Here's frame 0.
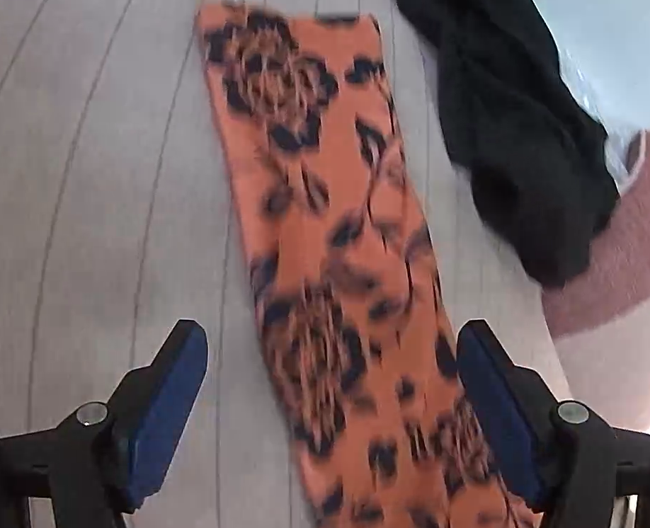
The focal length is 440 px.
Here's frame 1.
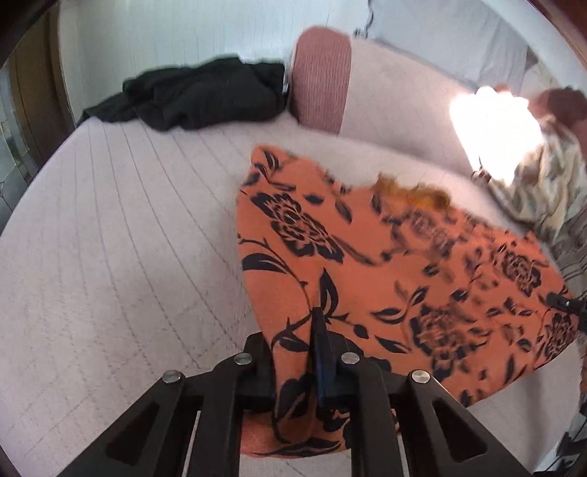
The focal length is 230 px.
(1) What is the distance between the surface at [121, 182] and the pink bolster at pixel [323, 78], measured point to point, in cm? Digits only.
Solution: 39.2
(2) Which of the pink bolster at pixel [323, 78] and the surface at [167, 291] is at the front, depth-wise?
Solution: surface at [167, 291]
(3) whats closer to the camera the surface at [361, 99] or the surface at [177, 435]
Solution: surface at [177, 435]
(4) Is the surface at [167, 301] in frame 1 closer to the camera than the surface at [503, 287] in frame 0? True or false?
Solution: True.
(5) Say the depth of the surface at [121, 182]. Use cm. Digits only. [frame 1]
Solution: 24.0
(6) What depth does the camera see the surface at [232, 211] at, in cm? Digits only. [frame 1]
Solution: 24.0
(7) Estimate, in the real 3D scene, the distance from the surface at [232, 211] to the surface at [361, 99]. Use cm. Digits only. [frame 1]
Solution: 34.7
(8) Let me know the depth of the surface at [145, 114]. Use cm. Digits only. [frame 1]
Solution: 30.9
